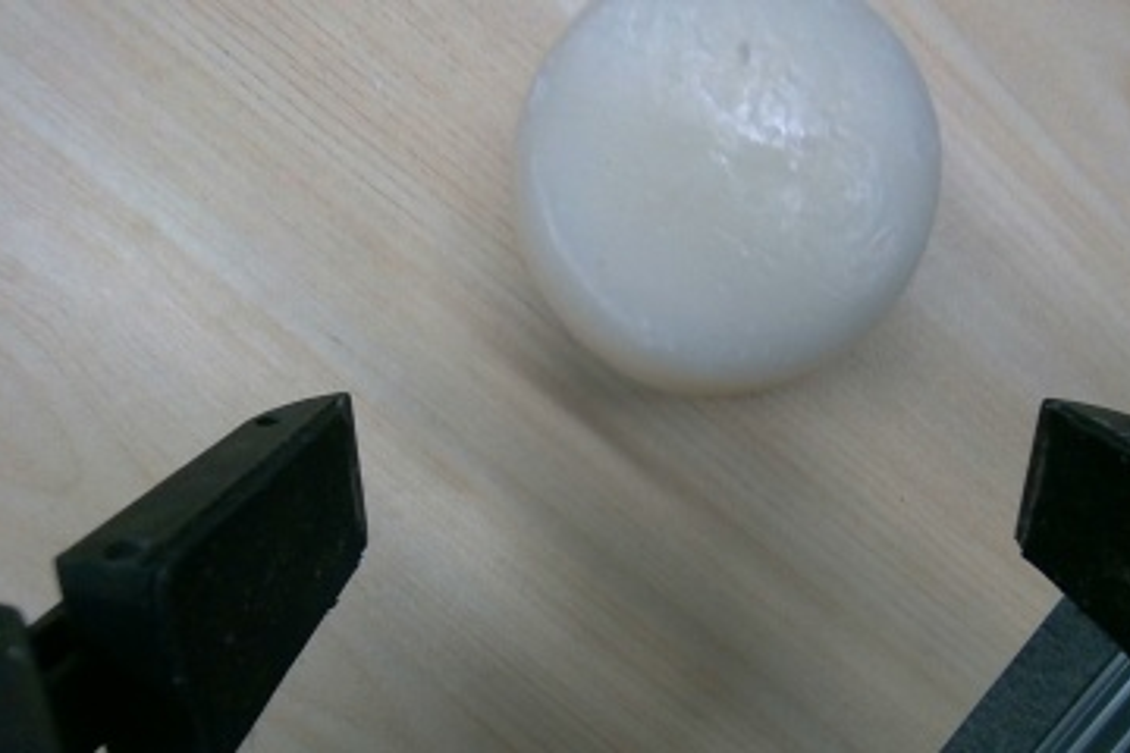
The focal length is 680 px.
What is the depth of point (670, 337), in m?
0.10
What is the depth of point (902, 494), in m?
0.14
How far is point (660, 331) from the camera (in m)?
0.10
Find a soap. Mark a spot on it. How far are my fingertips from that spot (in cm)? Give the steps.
Where the fingertips would meet: pixel (683, 428), depth ≈ 11.2 cm
Soap: pixel (726, 189), depth ≈ 9.6 cm
Ahead = object depth - fingertip depth = 9.6 - 11.2 = -1.6 cm
Right of the fingertips ≈ 0.5 cm
Down from the fingertips ≈ -3.5 cm
Straight-line distance = sqrt(ahead^2 + right^2 + down^2) = sqrt((-1.6)^2 + 0.5^2 + (-3.5)^2) = 3.9 cm
